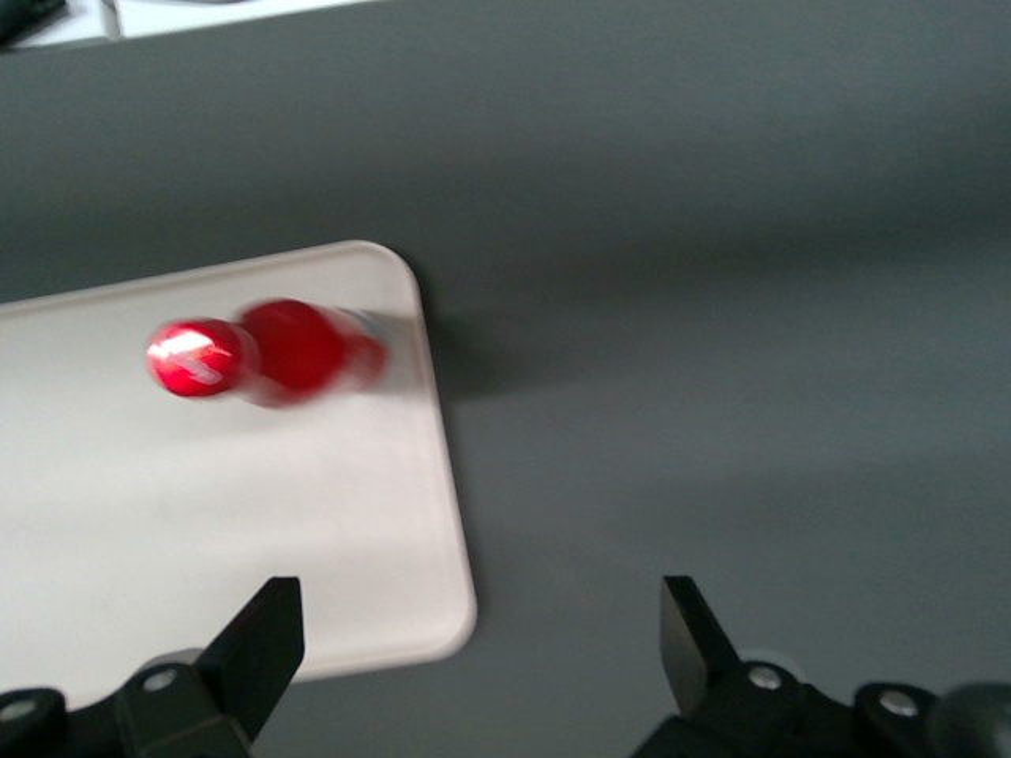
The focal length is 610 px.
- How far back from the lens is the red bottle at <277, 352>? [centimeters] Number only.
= 24.6
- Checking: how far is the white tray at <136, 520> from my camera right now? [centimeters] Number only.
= 39.1
